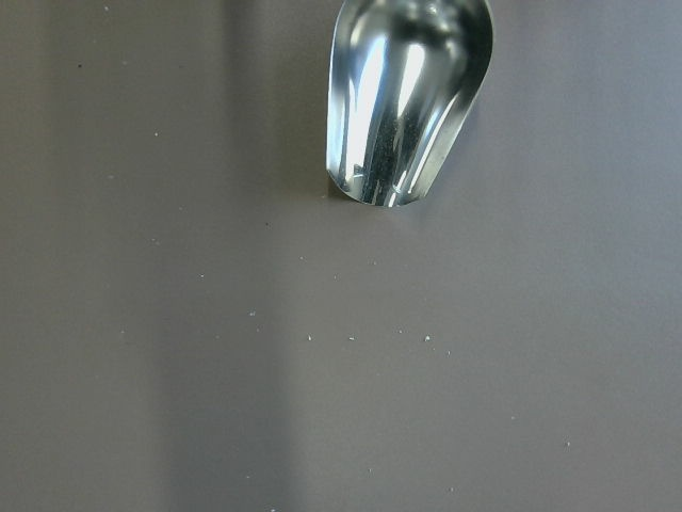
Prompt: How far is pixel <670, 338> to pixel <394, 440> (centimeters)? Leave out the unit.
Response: 20.7

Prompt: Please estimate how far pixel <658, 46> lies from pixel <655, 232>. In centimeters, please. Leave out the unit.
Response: 13.0

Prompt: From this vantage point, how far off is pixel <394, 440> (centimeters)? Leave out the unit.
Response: 34.6

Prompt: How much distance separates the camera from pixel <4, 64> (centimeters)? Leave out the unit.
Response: 34.0

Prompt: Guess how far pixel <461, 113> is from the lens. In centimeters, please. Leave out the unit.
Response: 32.6

